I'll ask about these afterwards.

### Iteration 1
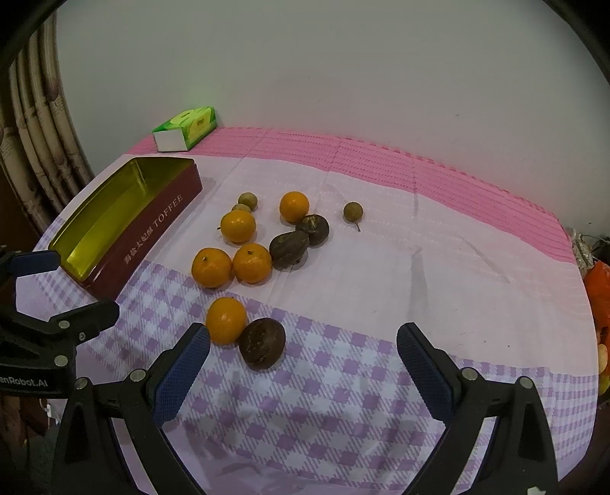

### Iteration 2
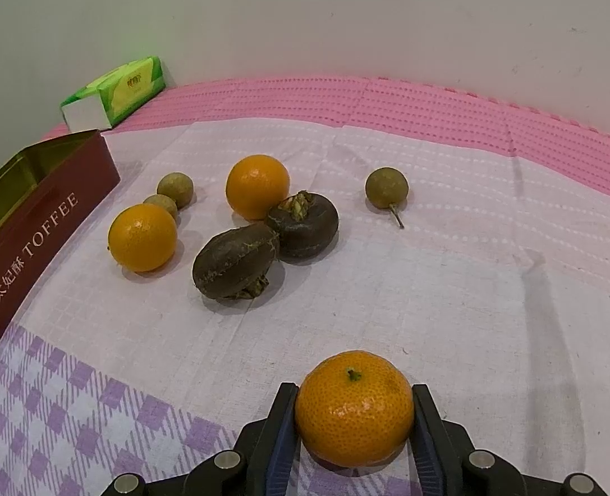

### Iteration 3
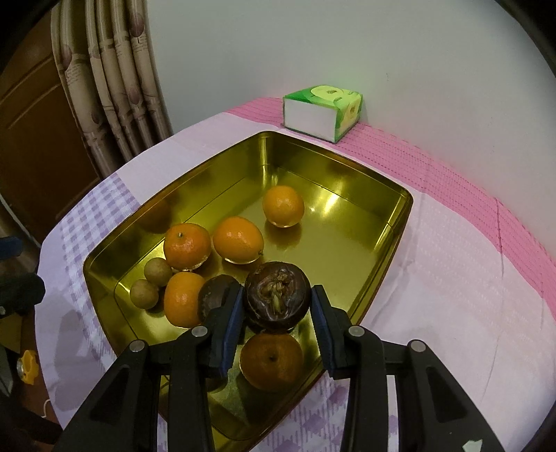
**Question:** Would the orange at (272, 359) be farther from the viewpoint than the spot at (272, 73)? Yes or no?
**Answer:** No.

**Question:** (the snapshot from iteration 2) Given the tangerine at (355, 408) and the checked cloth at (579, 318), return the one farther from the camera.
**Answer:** The checked cloth.

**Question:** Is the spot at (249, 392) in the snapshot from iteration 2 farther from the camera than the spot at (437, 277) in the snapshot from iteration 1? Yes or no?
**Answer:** No.

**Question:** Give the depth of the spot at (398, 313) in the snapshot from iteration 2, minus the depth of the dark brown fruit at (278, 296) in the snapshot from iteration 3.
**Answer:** 0.04 m.

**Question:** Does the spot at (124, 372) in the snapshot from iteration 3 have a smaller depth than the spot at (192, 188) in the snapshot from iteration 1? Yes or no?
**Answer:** Yes.

